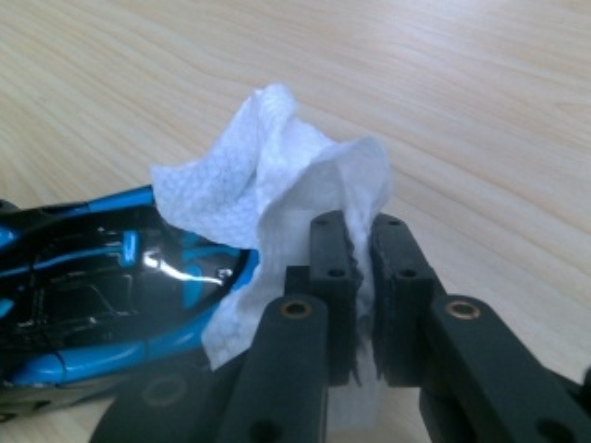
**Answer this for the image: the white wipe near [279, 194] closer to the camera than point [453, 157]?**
Yes.

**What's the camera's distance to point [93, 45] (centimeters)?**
I'd say 24.2 centimeters.

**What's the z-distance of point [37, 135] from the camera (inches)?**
About 8.2 inches.

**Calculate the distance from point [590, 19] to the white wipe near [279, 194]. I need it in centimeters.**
Straight line: 19.1 centimeters.

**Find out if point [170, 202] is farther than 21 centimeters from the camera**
No.

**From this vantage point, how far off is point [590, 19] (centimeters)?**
Depth: 18.1 centimeters.

